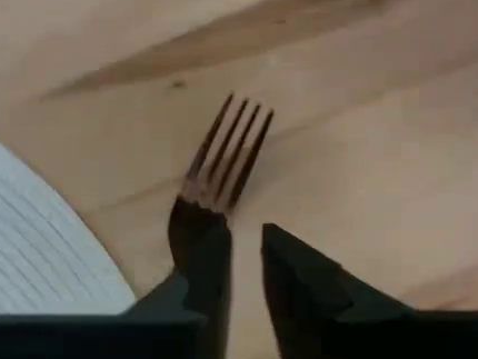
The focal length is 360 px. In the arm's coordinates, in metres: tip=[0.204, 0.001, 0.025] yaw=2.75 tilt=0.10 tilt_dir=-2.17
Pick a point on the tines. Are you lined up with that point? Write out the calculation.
Tines: at (229, 148)
Where the gripper would land: (248, 204)
Offset right in the image ≈ -0.007 m
Offset up in the image ≈ 0.022 m
Image right, in the arm's axes = (cos(yaw), sin(yaw)) = (cos(2.75), sin(2.75)) = (-0.924, 0.382)
Image up, in the arm's axes = (-sin(yaw), cos(yaw)) = (-0.382, -0.924)
Move = offset right * image right + offset up * image up = -0.007 * (-0.924, 0.382) + 0.022 * (-0.382, -0.924) = (-0.002, -0.023) m
Goal = tip + move = (0.204, 0.001) + (-0.002, -0.023) = (0.202, -0.022) m
Distance to move = sqrt((-0.002)^2 + (-0.023)^2) = 0.023 m
Lined up (within 0.02 m)? 0.023 >= 0.02, so no
